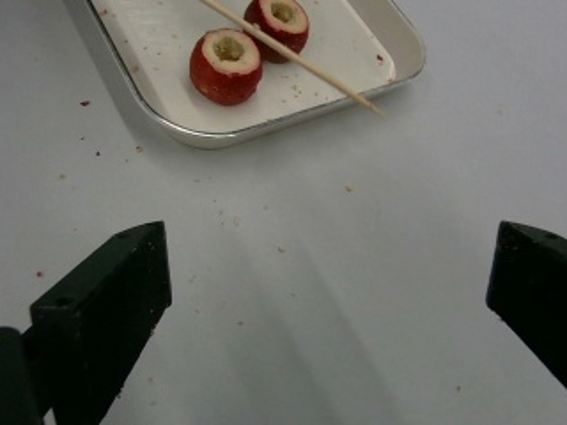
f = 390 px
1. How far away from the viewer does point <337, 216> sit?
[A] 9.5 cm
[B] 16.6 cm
[B]
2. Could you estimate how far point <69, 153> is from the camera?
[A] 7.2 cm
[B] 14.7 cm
[B]
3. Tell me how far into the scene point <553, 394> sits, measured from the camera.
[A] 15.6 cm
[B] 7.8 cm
[A]
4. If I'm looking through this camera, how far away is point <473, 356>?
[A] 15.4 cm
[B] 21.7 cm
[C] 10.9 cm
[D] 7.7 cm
[A]
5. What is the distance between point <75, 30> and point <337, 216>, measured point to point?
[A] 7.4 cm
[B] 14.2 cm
[B]
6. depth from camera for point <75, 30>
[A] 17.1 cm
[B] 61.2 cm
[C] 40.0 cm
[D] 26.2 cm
[A]
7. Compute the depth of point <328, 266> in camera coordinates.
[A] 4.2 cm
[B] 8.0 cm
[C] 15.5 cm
[C]
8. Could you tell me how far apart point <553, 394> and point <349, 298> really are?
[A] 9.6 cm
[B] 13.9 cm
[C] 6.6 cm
[A]
